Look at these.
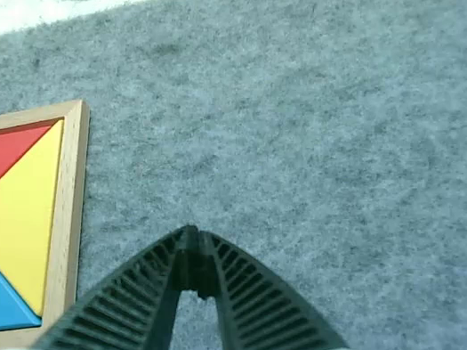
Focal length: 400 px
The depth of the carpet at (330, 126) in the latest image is 0.180 metres.
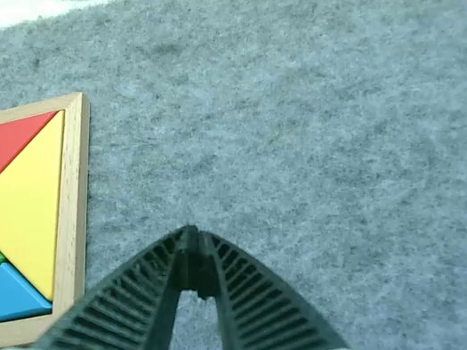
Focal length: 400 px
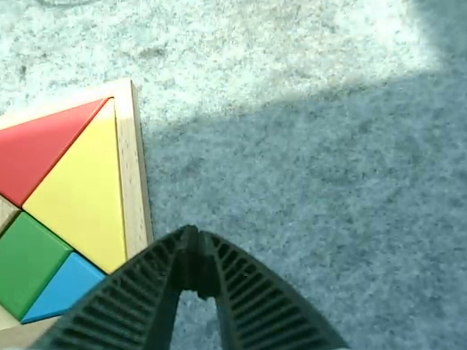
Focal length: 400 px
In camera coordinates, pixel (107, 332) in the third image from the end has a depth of 0.085 metres.
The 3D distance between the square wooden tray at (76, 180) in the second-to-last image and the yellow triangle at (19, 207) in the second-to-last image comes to 0.028 metres.
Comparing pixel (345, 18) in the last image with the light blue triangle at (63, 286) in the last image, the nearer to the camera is the light blue triangle at (63, 286) in the last image.
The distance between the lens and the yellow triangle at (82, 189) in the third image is 0.183 metres.
